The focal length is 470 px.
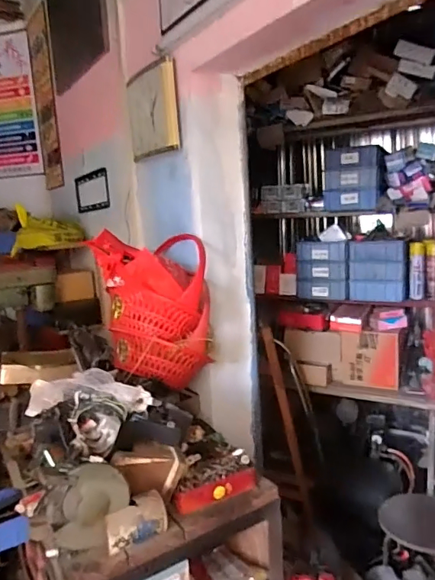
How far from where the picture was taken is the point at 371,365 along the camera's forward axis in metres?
2.206

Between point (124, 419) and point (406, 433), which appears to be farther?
point (406, 433)

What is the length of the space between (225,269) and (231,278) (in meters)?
0.041

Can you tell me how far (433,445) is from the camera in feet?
7.033

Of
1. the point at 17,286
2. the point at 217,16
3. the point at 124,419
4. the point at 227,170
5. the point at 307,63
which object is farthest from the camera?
the point at 17,286

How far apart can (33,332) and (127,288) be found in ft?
4.145

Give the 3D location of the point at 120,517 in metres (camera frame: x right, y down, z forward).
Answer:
(-0.229, 0.540, 1.103)

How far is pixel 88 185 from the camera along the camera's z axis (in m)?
2.598

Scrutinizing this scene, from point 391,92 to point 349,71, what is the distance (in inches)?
10.18

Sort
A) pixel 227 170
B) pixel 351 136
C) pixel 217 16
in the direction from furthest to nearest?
pixel 351 136
pixel 227 170
pixel 217 16

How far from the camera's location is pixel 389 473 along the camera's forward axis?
227.4cm

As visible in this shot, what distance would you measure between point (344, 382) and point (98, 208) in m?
1.555

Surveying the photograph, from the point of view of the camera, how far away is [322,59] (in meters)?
2.040

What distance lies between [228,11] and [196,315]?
894mm

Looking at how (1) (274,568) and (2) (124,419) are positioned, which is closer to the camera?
(2) (124,419)

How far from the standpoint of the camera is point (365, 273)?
7.105 feet

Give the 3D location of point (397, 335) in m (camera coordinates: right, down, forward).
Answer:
(0.830, 0.210, 2.149)

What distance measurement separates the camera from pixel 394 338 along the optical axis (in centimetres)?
215.3

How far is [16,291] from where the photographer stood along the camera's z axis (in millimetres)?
2287

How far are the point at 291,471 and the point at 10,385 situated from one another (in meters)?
1.354

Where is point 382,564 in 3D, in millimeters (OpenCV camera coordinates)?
(701, 1163, 1974)

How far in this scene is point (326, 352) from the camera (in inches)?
91.32

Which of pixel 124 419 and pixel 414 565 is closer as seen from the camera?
pixel 124 419
